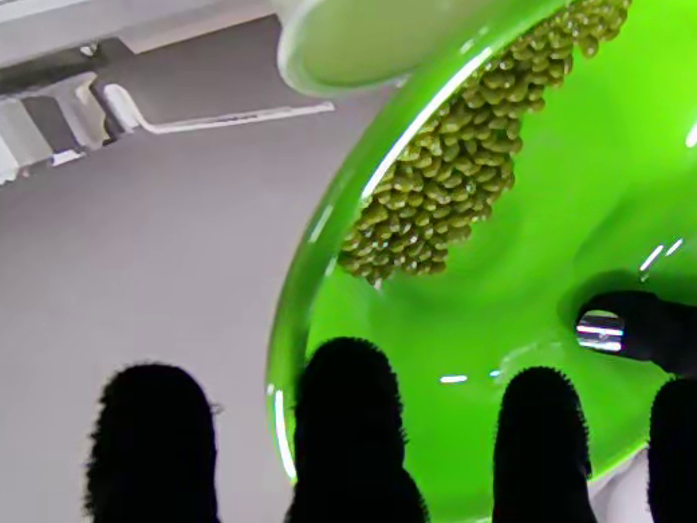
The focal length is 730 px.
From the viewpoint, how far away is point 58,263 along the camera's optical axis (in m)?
0.438

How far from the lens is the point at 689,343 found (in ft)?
0.703

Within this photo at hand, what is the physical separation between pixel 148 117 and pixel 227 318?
0.126 meters

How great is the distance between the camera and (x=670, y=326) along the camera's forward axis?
0.217 m

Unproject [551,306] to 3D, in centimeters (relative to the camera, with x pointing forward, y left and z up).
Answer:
(23.4, -6.7, -1.5)

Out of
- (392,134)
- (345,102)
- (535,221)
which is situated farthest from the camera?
(345,102)

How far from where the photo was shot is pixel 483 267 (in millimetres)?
222

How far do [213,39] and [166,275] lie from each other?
0.501 ft

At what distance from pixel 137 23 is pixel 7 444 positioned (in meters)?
0.250

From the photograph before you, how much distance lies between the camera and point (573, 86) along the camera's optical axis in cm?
19.0

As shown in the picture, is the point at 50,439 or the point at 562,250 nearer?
the point at 562,250

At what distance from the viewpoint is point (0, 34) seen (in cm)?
45.3

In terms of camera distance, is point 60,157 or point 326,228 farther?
point 60,157

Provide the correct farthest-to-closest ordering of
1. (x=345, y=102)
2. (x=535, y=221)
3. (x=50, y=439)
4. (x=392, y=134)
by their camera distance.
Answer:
1. (x=345, y=102)
2. (x=50, y=439)
3. (x=535, y=221)
4. (x=392, y=134)

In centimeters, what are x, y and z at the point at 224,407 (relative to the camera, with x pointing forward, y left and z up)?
(44.5, 7.0, -8.6)

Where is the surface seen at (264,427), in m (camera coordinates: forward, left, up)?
(0.447, 0.047, -0.099)

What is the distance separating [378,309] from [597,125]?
3.14 inches

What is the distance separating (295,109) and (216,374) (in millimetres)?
177

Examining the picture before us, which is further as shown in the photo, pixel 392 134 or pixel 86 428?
pixel 86 428

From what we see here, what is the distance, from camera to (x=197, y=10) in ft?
1.613

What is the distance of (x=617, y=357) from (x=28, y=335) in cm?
31.9

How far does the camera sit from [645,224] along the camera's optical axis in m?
0.223

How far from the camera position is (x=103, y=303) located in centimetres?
43.9
